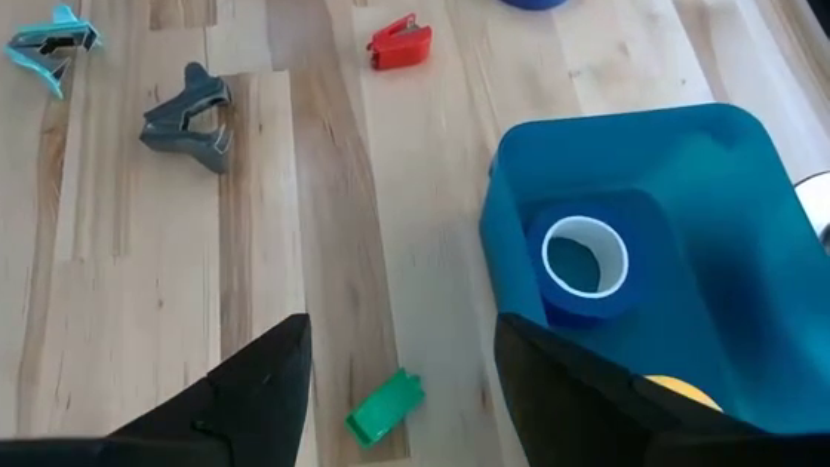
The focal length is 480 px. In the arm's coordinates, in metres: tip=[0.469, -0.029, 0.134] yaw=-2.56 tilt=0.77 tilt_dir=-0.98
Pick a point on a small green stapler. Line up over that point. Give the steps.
Small green stapler: pixel (386, 406)
Spot straight below the gripper: (390, 396)
Error right in the image ≈ -0.002 m
Error up in the image ≈ -0.005 m
Image right, in the arm's axes = (cos(yaw), sin(yaw)) = (cos(-2.56), sin(-2.56)) = (-0.836, -0.549)
Image up, in the arm's axes = (-sin(yaw), cos(yaw)) = (0.549, -0.836)
Move = error right × image right + error up × image up = -0.002 × (-0.836, -0.549) + (-0.005) × (0.549, -0.836) = (-0.001, 0.005) m
Target = tip + move = (0.469, -0.029) + (-0.001, 0.005) = (0.468, -0.024) m
Distance to move = √((-0.001)² + 0.005²) = 0.005 m
Lined up before moving (within 0.02 m)? 0.005 < 0.02, so yes
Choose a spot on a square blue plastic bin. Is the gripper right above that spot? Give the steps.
Square blue plastic bin: pixel (704, 175)
Spot straight below the gripper: (390, 396)
Error right in the image ≈ 0.165 m
Error up in the image ≈ 0.108 m
Image right, in the arm's axes = (cos(yaw), sin(yaw)) = (cos(-2.56), sin(-2.56)) = (-0.836, -0.549)
Image up, in the arm's axes = (-sin(yaw), cos(yaw)) = (0.549, -0.836)
Move = error right × image right + error up × image up = 0.165 × (-0.836, -0.549) + 0.108 × (0.549, -0.836) = (-0.079, -0.181) m
Target = tip + move = (0.469, -0.029) + (-0.079, -0.181) = (0.390, -0.210) m
Distance to move = √((-0.079)² + (-0.181)²) = 0.197 m
Lined up (within 0.02 m)? 0.197 ≥ 0.02, so no
